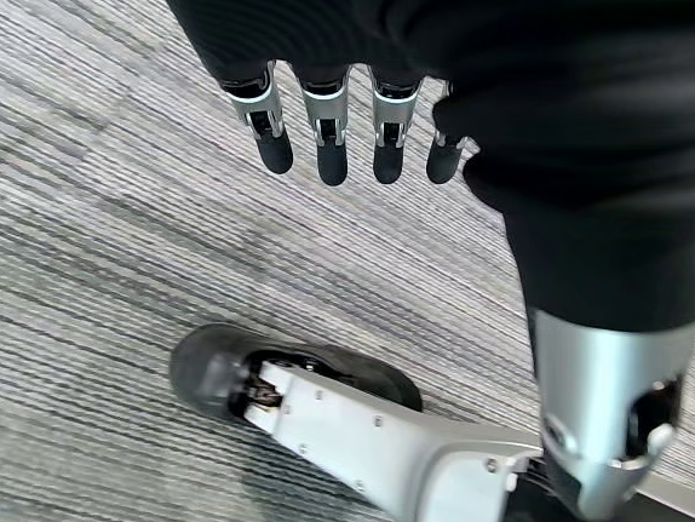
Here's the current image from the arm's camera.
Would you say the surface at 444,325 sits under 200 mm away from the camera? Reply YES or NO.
NO
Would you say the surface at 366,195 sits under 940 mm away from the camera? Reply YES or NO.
YES
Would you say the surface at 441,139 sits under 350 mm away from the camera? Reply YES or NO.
YES
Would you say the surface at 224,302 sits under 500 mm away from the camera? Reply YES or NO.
YES
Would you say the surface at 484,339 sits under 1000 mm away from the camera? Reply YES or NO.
YES
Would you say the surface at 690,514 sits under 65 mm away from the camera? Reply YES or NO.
NO
